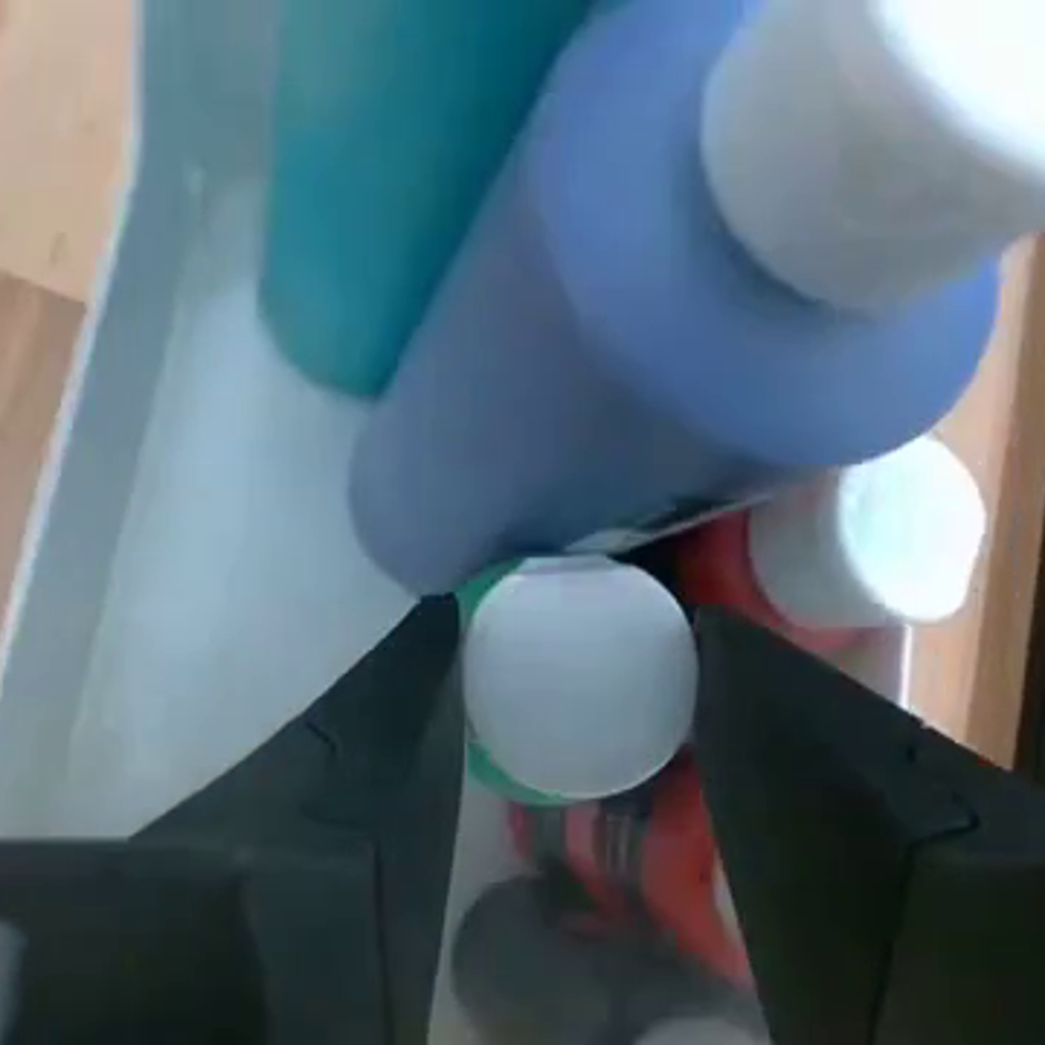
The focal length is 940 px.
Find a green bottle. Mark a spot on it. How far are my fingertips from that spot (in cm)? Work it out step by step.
Where the fingertips would meet: at (597, 687), depth ~ 10.9 cm
Green bottle: at (573, 680), depth ~ 10.0 cm
Ahead = object depth - fingertip depth = 10.0 - 10.9 = -0.9 cm
Right of the fingertips ~ -0.3 cm
Down from the fingertips ~ -0.2 cm
Total distance = sqrt(ahead**2 + right**2 + down**2) = sqrt((-0.9)**2 + (-0.3)**2 + (-0.2)**2) = 1.0 cm
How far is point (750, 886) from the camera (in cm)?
8.6
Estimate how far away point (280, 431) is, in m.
0.208
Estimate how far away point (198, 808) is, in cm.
6.1
